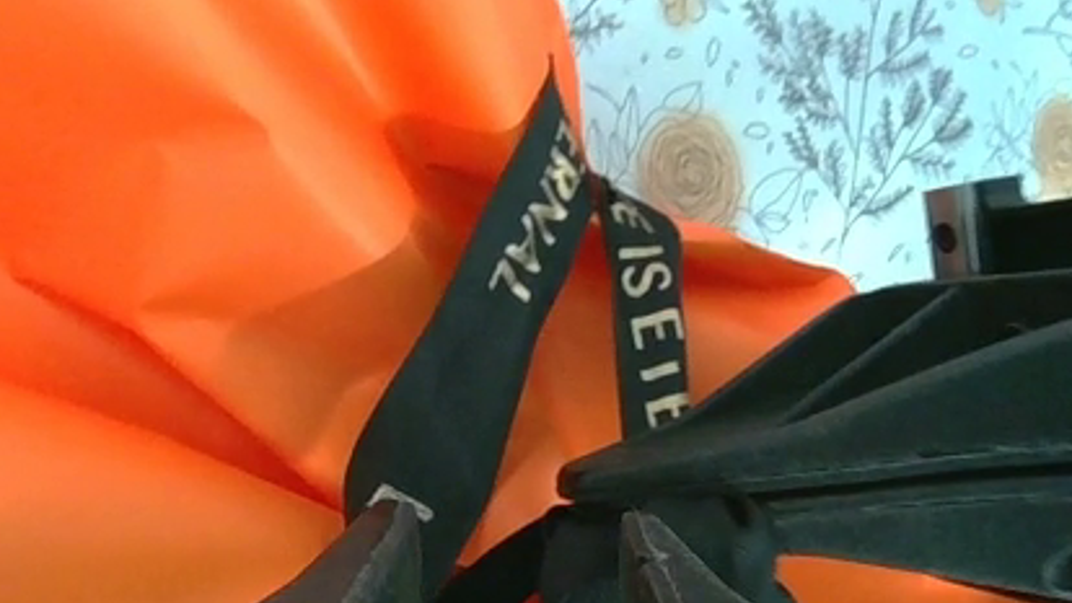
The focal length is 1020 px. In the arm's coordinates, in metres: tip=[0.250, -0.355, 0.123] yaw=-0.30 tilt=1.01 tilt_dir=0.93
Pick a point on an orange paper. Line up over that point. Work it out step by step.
Orange paper: at (29, 166)
Going straight down, the gripper lands at: (424, 515)
Gap right in the picture ≈ -0.066 m
Gap up in the picture ≈ 0.060 m
Picture right, in the arm's axes = (cos(yaw), sin(yaw)) = (cos(-0.30), sin(-0.30)) = (0.955, -0.296)
Picture up, in the arm's axes = (-sin(yaw), cos(yaw)) = (0.296, 0.955)
Move = gap right × picture right + gap up × picture up = -0.066 × (0.955, -0.296) + 0.060 × (0.296, 0.955) = (-0.045, 0.077) m
New position = tip + move = (0.250, -0.355) + (-0.045, 0.077) = (0.205, -0.278) m
Length of the move = √((-0.045)² + 0.077²) = 0.089 m
Lined up to begin with (within 0.02 m)? 0.089 ≥ 0.02, so no
